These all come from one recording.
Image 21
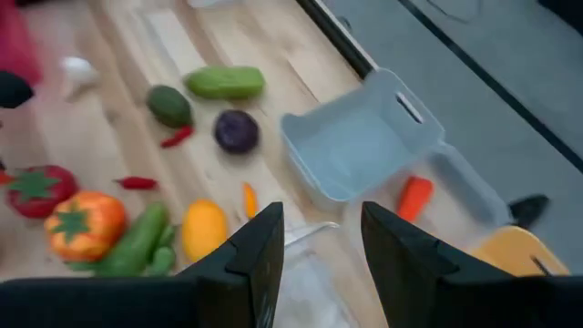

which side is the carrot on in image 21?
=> right
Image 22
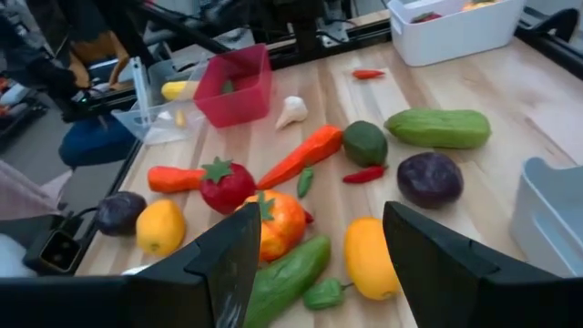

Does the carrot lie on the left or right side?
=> left
